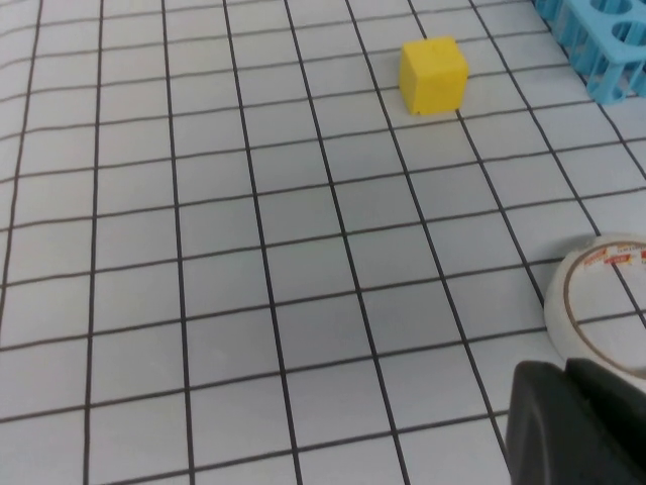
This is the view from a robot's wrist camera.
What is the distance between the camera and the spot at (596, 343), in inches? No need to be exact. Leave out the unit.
13

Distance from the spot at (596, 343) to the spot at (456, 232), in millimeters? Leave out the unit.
102

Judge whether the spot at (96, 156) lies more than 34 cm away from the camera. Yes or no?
yes

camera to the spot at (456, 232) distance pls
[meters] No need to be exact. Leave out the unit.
0.39

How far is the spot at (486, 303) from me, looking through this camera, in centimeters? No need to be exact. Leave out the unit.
36

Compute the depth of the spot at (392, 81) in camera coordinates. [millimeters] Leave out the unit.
474

